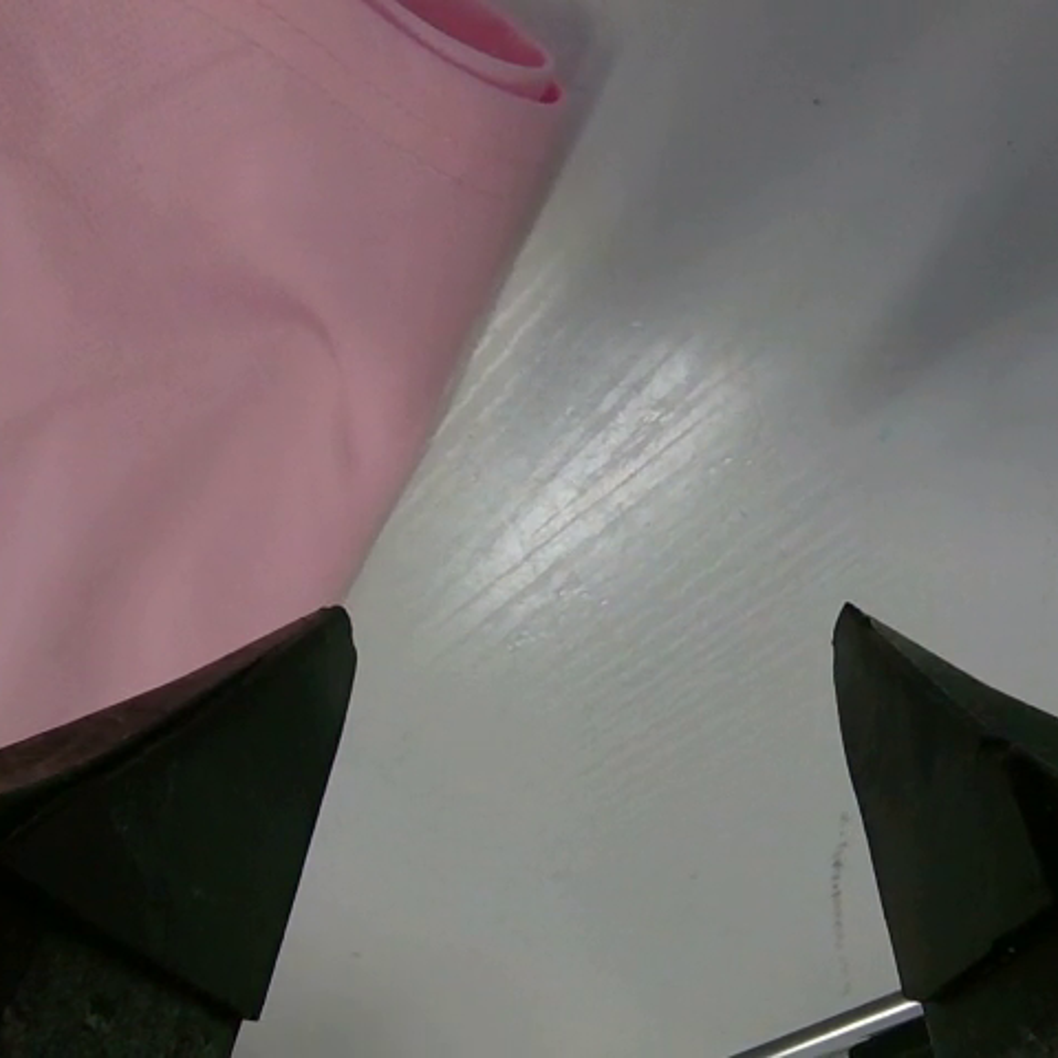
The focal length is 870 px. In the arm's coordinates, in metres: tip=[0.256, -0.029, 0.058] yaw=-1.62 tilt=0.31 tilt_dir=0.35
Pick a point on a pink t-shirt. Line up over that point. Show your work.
Pink t-shirt: at (212, 232)
Where the gripper would land: (626, 483)
Gap right in the picture ≈ -0.080 m
Gap up in the picture ≈ 0.053 m
Picture right, in the arm's axes = (cos(yaw), sin(yaw)) = (cos(-1.62), sin(-1.62)) = (-0.049, -0.999)
Picture up, in the arm's axes = (-sin(yaw), cos(yaw)) = (0.999, -0.049)
Move = gap right · picture right + gap up · picture up = -0.080 · (-0.049, -0.999) + 0.053 · (0.999, -0.049) = (0.057, 0.077) m
New position = tip + move = (0.256, -0.029) + (0.057, 0.077) = (0.313, 0.048) m
Distance to move = √(0.057² + 0.077²) = 0.096 m
Lined up before moving (within 0.02 m)? 0.096 ≥ 0.02, so no
